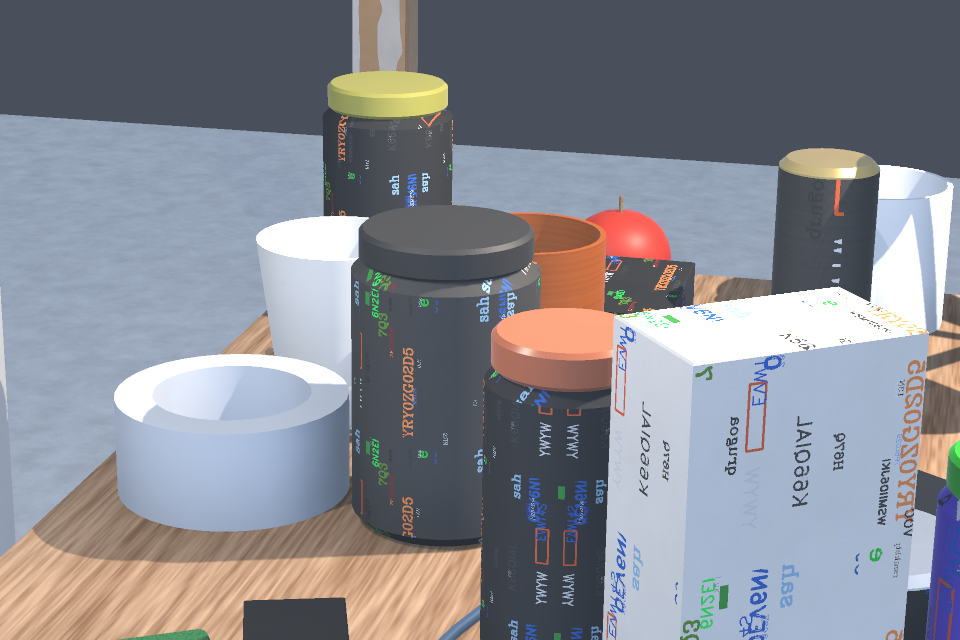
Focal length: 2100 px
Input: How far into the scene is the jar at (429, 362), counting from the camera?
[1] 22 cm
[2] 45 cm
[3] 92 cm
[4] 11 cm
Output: 3
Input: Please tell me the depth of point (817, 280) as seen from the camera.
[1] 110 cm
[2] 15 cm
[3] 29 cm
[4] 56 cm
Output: 1
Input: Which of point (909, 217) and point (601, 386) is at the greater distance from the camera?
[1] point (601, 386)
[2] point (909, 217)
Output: 2
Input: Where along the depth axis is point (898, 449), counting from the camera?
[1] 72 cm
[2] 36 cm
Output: 1
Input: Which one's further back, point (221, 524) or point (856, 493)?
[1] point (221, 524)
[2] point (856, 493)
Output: 1
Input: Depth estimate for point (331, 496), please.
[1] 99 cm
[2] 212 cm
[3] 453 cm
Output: 1
